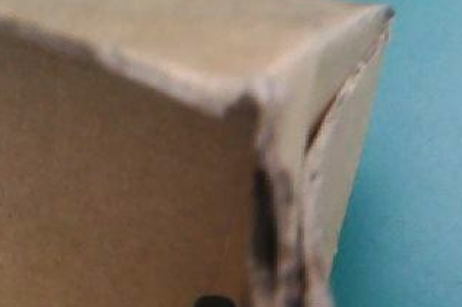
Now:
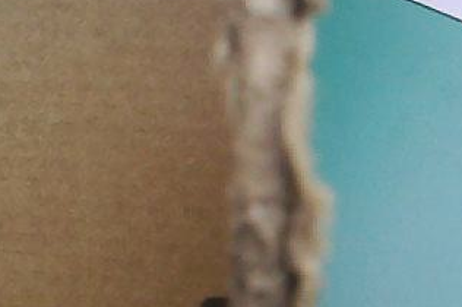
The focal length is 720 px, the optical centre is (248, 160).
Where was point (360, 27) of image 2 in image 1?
out of view
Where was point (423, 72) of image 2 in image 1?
out of view
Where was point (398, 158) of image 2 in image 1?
out of view
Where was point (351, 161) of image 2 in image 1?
out of view
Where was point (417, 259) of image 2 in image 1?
out of view
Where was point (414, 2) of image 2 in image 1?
out of view
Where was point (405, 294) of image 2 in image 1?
out of view
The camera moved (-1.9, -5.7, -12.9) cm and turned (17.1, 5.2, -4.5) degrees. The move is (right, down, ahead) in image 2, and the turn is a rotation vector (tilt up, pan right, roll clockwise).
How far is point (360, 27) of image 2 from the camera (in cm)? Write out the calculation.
In image 1: out of view, so can't triangulate
Depth ≈ 48.7 cm
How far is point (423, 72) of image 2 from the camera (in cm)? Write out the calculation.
In image 1: out of view, so can't triangulate
Depth ≈ 46.6 cm
